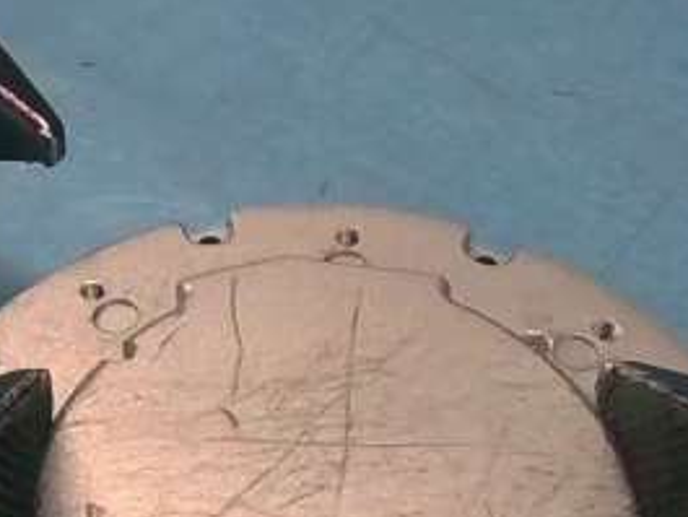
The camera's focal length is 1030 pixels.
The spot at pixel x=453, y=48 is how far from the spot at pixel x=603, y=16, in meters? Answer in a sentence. The distance from the spot at pixel x=603, y=16 to the spot at pixel x=453, y=48 is 0.033 m.
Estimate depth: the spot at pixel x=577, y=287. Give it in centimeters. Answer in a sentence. In this image, the depth of the spot at pixel x=577, y=287 is roughly 12.2 cm.
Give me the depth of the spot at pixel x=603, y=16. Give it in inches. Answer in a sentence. The z-distance from the camera to the spot at pixel x=603, y=16 is 8.9 in.
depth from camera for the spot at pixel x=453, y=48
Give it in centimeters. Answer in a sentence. The spot at pixel x=453, y=48 lies at roughly 22.2 cm from the camera.
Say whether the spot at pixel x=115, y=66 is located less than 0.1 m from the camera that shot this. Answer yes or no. no
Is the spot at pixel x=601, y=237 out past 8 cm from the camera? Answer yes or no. yes
